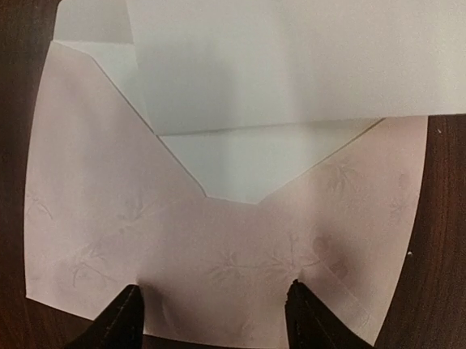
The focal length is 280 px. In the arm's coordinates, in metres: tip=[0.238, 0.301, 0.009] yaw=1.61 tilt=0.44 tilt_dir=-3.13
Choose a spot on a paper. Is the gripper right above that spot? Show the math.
Paper: at (117, 215)
Where the gripper would land: (215, 299)
Offset right in the image: about -0.035 m
Offset up in the image: about 0.033 m
Image right, in the arm's axes = (cos(yaw), sin(yaw)) = (cos(1.61), sin(1.61)) = (-0.039, 0.999)
Image up, in the arm's axes = (-sin(yaw), cos(yaw)) = (-0.999, -0.039)
Move = offset right * image right + offset up * image up = -0.035 * (-0.039, 0.999) + 0.033 * (-0.999, -0.039) = (-0.032, -0.036) m
Target = tip + move = (0.238, 0.301) + (-0.032, -0.036) = (0.206, 0.265) m
Length of the move = sqrt((-0.032)^2 + (-0.036)^2) = 0.048 m
Lined up (within 0.02 m)? 0.048 >= 0.02, so no
